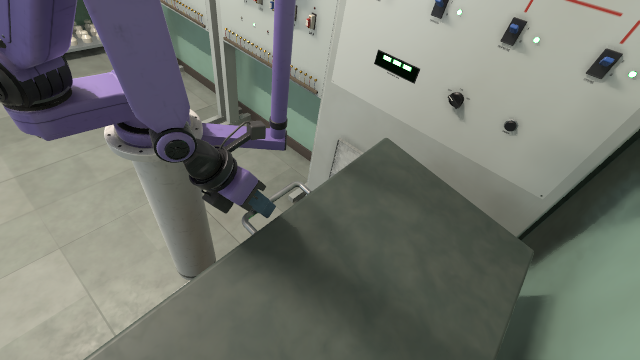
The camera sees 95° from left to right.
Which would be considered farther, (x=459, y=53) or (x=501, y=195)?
(x=501, y=195)

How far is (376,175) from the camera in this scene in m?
0.66

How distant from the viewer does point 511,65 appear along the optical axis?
68.7 centimetres

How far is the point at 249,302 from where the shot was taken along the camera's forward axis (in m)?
0.43

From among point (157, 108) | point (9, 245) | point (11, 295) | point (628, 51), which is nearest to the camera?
point (157, 108)

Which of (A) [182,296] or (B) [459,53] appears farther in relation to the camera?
(B) [459,53]

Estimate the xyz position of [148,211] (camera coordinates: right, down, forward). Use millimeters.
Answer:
(-908, 167, 1560)

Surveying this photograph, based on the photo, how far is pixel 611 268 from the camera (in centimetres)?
59.5

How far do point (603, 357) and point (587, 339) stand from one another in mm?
65

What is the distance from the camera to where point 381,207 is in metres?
0.60

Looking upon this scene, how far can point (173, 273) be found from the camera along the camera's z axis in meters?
1.35

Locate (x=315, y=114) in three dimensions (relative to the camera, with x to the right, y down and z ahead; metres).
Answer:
(-0.027, -0.396, 1.780)

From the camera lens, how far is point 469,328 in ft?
1.61

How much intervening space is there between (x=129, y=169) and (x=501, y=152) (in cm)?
186.9

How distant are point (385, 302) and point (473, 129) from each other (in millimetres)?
571

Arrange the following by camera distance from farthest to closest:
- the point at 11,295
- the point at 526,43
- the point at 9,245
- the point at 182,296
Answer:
the point at 9,245
the point at 11,295
the point at 526,43
the point at 182,296

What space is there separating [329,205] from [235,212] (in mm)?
1177

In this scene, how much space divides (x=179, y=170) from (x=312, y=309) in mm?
373

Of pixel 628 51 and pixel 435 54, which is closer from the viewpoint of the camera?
pixel 628 51

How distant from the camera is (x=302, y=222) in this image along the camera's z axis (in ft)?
1.76

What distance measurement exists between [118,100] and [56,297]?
124.2 cm

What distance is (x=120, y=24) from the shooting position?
0.27 m

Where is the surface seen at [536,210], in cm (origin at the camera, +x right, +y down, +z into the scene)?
(59.2, 8.3, 80.6)
